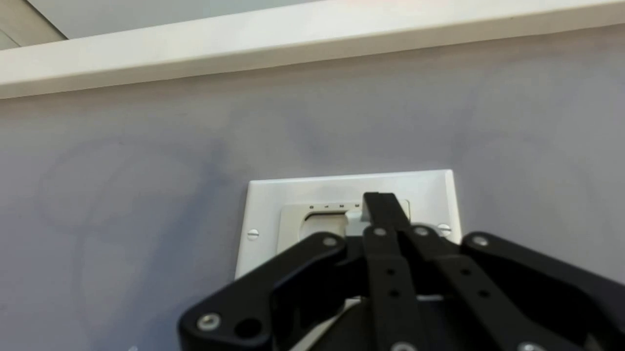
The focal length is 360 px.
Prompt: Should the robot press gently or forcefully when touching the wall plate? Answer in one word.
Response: Gently

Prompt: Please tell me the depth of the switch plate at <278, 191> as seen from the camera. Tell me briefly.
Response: The depth of the switch plate at <278, 191> is 202 millimetres.

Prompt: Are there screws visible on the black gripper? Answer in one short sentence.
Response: Yes, there are screws visible on the black gripper.

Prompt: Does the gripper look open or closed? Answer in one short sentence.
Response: The gripper looks closed.

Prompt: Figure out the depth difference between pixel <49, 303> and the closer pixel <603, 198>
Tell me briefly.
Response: Relative to pixel <603, 198>, pixel <49, 303> is further back by 33 millimetres.

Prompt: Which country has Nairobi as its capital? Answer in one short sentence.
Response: Nairobi is the capital of Kenya.

